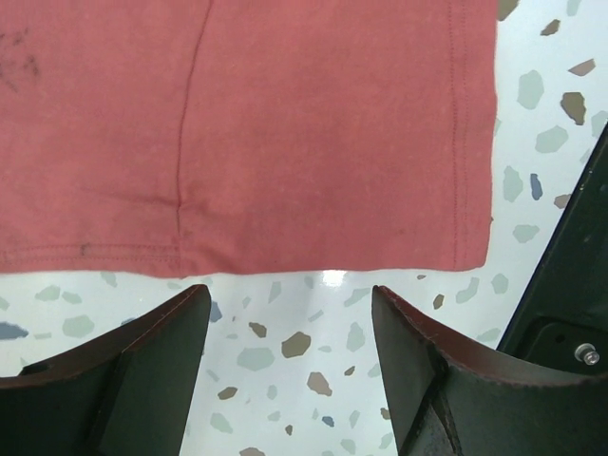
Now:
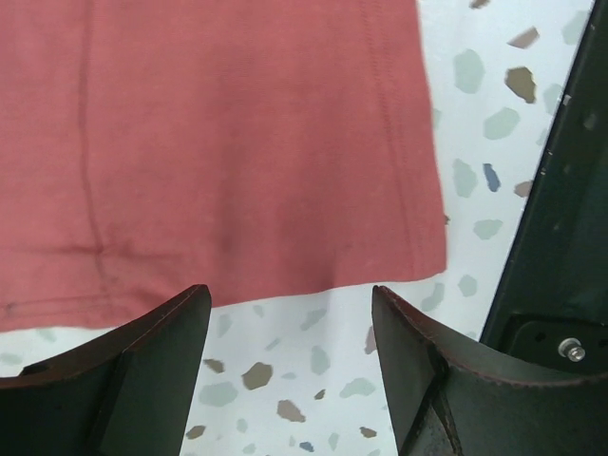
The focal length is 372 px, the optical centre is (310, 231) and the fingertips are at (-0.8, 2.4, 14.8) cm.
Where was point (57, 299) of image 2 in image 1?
[130, 245]
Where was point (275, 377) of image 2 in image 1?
[312, 348]
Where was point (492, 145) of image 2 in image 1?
[541, 158]
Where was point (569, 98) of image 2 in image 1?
out of view
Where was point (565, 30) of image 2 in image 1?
out of view
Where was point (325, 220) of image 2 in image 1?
[385, 204]
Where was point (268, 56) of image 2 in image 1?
[361, 50]
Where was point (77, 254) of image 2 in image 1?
[158, 204]
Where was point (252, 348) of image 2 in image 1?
[296, 317]
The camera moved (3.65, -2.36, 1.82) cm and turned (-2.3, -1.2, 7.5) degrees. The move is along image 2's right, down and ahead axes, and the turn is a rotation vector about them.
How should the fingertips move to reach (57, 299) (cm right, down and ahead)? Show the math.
In image 1: (130, 245)
Lens distortion: small
With the camera's turn undone = (130, 245) rotated by (2.3, 1.2, -7.5) degrees = (142, 253)
Shift in x = 142 − 57 = 85 px
Pixels from centre = 142 − 310 = -168 px
Depth = (focal length × move right − pixels from centre × move ahead) ÷ shift = (372 × 3.65 − (-168) × 1.82) ÷ 85 = (1357.8 − (-305.76)) ÷ 85 = 1663.56 ÷ 85 = 19.6 cm
Right of the camera ≈ -13.5 cm
Down from the camera ≈ 3.7 cm
Offset = (right, down, depth) − fingertips = (-13.5, 3.7, 19.6) − (-0.8, 2.4, 14.8) = (-12.7, 1.3, 4.8) cm
If I closed now, would that point be between the fingertips? no
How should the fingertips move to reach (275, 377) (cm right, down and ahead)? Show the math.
In image 1: (312, 348)
Lens distortion: small
With the camera's turn undone = (312, 348) rotated by (2.3, 1.2, -7.5) degrees = (334, 330)
Shift in x = 334 − 275 = 59 px
Pixels from centre = 334 − 310 = 24 px
Depth = (focal length × move right − pixels from centre × move ahead) ÷ shift = (372 × 3.65 − 24 × 1.82) ÷ 59 = (1357.8 − 43.68) ÷ 59 = 1314.12 ÷ 59 = 22.3 cm
Right of the camera = (x − centre x) × depth ÷ focal length = (275 − 310) × 22.3 ÷ 372 = -2.1 cm
Down from the camera = (y − centre y) × depth ÷ focal length = (377 − 231) × 22.3 ÷ 372 = 8.8 cm
Offset = (right, down, depth) − fingertips = (-2.1, 8.8, 22.3) − (-0.8, 2.4, 14.8) = (-1.3, 6.4, 7.5) cm
If I closed now, would that point be between the fingertips? no
